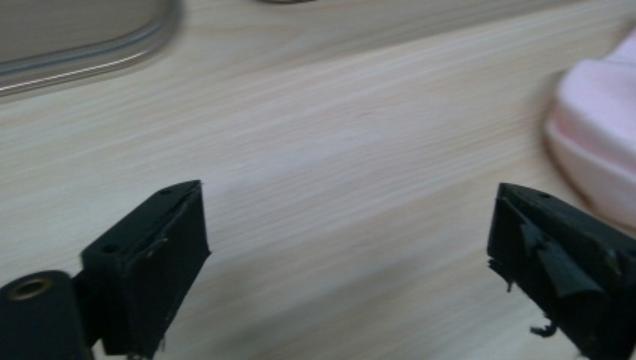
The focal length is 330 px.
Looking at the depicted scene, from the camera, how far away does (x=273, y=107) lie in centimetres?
14.6

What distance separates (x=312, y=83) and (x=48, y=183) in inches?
4.49

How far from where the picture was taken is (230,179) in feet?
0.424

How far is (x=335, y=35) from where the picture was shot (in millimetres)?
169

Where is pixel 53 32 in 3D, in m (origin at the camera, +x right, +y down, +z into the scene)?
(-0.121, -0.068, 0.148)

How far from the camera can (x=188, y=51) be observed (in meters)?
0.154

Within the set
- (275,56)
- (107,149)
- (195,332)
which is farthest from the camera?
(275,56)

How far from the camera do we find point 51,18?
15.1 centimetres

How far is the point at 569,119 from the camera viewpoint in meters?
0.148

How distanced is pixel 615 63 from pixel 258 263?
196mm

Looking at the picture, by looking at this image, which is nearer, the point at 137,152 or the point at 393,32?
the point at 137,152

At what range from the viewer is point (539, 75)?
17.4 centimetres

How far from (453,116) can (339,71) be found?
59mm

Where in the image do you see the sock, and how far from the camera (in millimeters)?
(599, 143), 139 millimeters

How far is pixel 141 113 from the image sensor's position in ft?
0.451

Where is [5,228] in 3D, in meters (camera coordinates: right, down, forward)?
(-0.109, 0.017, 0.112)

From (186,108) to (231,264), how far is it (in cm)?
7.1

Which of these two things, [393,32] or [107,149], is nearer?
[107,149]
